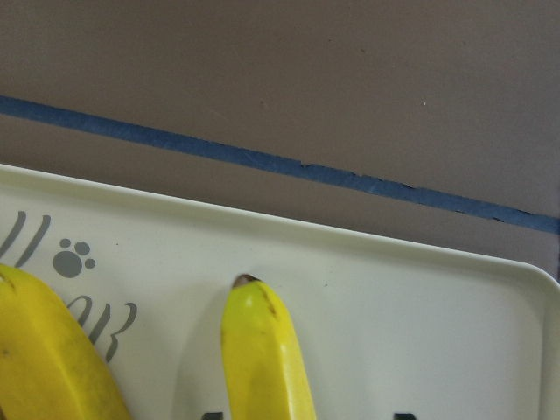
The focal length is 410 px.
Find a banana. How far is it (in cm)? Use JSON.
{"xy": [267, 385], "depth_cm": 16.4}
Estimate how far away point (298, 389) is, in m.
0.165
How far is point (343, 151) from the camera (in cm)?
23.4
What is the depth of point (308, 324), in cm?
21.3
